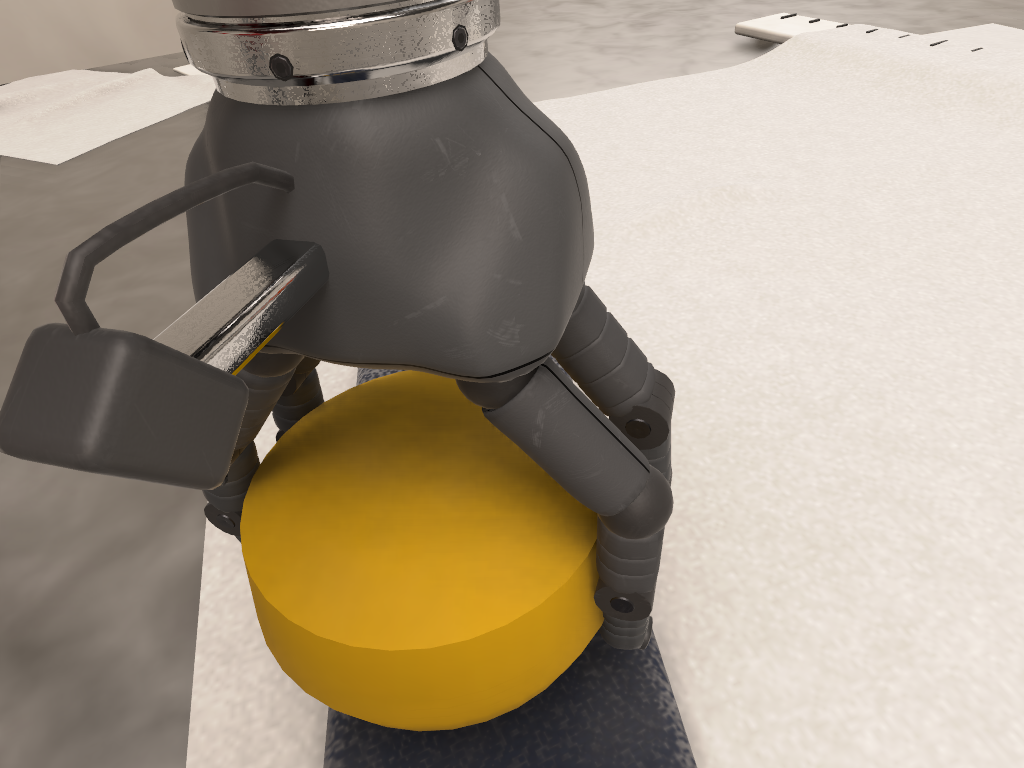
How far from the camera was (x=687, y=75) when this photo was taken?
0.819 metres

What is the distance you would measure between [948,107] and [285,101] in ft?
2.513

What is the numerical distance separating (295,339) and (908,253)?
46.6 cm

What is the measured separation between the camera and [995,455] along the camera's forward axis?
1.023ft

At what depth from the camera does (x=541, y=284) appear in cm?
12.7

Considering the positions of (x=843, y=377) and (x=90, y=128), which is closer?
(x=843, y=377)

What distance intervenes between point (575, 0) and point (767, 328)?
1.106m

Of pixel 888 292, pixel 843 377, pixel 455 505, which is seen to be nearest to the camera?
pixel 455 505

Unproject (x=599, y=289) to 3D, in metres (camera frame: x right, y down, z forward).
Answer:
(0.061, -0.066, 0.450)

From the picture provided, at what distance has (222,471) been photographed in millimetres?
96

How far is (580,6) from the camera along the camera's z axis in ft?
3.950

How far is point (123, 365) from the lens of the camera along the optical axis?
3.09 inches

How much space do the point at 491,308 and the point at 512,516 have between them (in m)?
0.068

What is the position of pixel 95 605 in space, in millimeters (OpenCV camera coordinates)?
(-183, 97, 284)

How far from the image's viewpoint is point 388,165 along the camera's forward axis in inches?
4.42

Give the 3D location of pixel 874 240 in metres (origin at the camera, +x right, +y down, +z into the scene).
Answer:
(0.266, -0.105, 0.475)

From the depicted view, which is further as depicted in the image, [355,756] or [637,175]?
[637,175]

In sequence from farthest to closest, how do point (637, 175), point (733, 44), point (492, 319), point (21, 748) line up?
1. point (733, 44)
2. point (637, 175)
3. point (21, 748)
4. point (492, 319)

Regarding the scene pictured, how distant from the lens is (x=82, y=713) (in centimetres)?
24.7

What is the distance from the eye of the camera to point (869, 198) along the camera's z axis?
20.74 inches

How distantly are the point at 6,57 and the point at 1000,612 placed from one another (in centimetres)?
250.4

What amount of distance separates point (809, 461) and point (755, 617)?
0.312 ft

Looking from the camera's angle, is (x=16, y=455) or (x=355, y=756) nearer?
(x=16, y=455)
